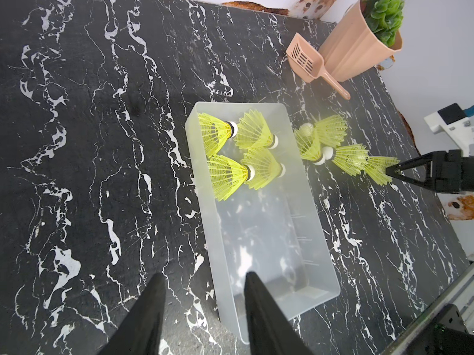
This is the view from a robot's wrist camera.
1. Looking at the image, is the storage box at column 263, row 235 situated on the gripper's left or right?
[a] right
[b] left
[a] right
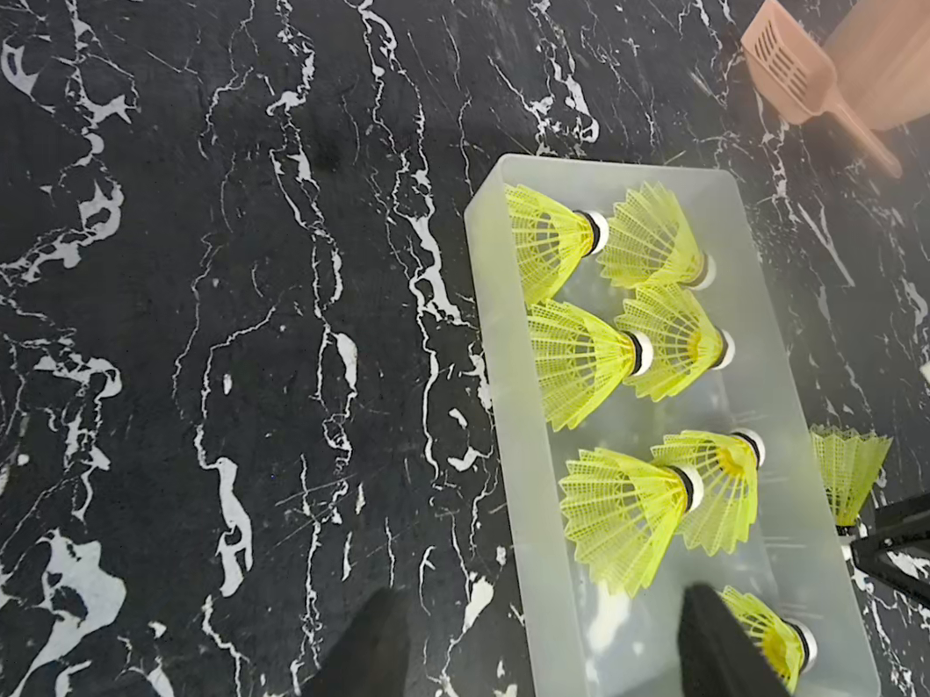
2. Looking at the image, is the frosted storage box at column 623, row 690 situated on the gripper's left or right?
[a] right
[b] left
[a] right
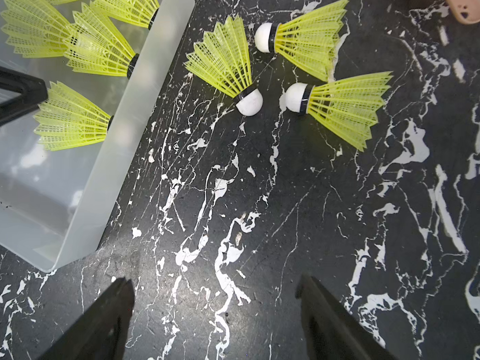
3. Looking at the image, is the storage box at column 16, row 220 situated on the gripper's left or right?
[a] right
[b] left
[b] left
